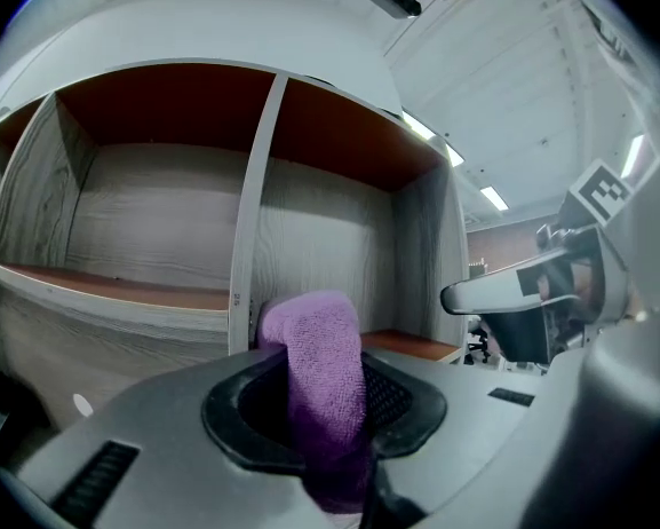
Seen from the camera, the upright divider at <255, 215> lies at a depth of 0.093 m.
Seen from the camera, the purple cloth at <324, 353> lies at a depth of 0.079 m.
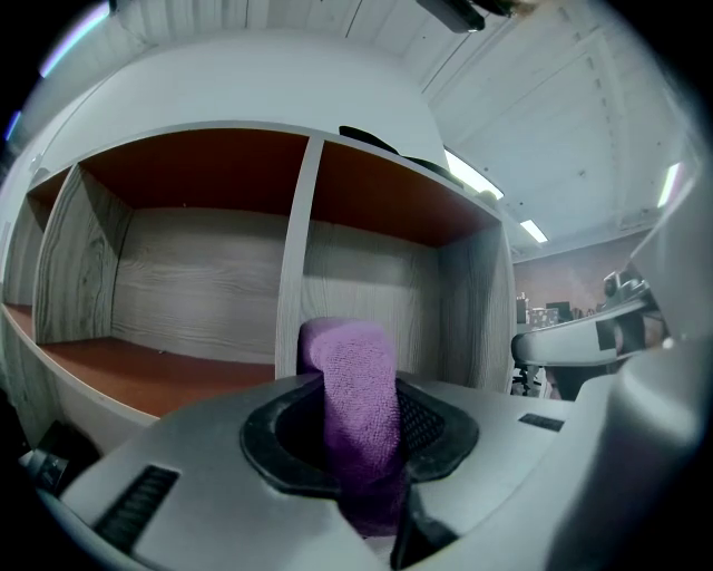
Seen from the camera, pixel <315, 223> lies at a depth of 0.235 m.
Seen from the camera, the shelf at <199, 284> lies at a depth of 0.172 m.
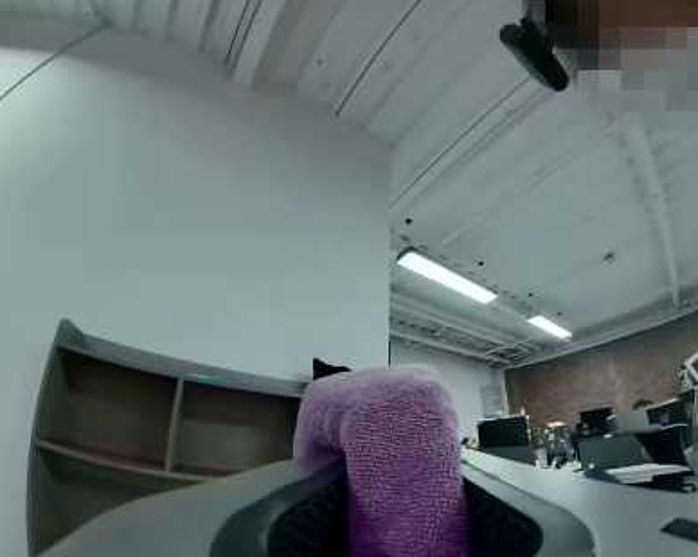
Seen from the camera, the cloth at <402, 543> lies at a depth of 0.066 m.
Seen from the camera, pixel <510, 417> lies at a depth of 2.164 m.
